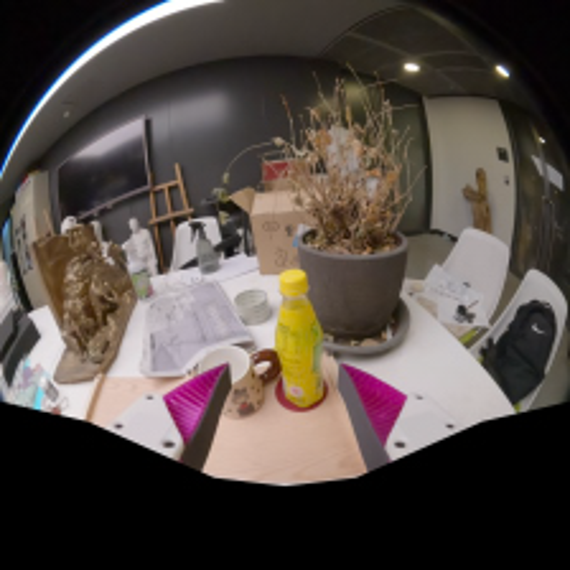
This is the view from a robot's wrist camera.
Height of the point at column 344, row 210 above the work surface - 26 cm
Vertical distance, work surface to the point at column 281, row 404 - 0 cm
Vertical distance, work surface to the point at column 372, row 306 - 11 cm
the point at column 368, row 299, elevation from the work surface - 12 cm
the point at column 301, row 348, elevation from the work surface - 14 cm
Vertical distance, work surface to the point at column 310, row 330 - 16 cm
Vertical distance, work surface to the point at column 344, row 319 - 8 cm
